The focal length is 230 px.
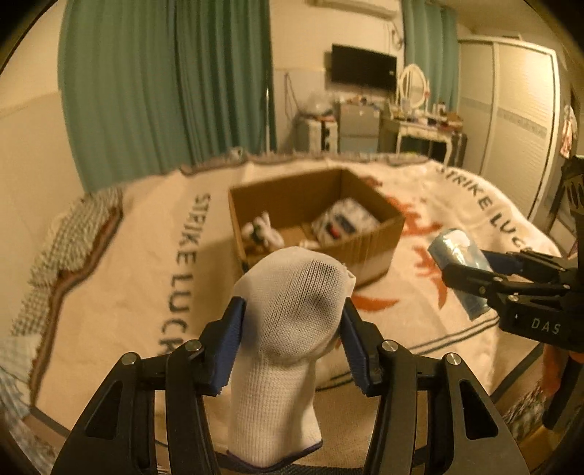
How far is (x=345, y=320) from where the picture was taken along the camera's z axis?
0.100m

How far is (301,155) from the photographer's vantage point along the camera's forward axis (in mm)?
695

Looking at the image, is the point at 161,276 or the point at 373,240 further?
the point at 161,276

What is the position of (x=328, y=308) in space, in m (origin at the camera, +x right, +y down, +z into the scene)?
(0.019, 0.030, 0.105)

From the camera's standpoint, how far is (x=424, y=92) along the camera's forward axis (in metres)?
1.720

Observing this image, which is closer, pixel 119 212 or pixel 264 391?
pixel 264 391

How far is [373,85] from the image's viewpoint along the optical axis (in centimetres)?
173.6

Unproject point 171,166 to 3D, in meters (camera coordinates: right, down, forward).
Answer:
(-0.966, -0.645, 1.584)

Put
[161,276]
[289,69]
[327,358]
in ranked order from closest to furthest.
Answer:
[327,358], [161,276], [289,69]

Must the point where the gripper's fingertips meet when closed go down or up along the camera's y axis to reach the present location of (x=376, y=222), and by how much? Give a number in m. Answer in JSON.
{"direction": "up", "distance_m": 0.068}

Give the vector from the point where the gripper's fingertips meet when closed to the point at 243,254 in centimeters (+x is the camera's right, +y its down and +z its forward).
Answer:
(-4.9, -2.6, 10.6)

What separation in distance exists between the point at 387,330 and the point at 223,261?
279 mm

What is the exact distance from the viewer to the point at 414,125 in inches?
65.96

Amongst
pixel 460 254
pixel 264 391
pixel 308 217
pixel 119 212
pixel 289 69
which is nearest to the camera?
pixel 264 391

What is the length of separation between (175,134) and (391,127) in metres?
2.026

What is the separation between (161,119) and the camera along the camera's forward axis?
134.1 centimetres

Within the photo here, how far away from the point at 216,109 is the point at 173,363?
234.8cm

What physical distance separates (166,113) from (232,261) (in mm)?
1775

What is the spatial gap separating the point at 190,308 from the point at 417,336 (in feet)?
1.045

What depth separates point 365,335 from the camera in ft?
0.268

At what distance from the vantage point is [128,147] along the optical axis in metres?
0.961

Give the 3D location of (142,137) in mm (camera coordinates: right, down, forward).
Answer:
(-946, -700, 1104)

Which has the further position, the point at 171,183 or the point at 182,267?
the point at 171,183

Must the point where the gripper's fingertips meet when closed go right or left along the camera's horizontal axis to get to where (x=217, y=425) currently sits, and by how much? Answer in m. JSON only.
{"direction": "left", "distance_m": 0.080}

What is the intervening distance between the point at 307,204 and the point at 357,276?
18.1 centimetres

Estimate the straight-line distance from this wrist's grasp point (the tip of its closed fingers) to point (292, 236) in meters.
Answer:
0.286

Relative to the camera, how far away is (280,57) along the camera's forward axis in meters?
1.570
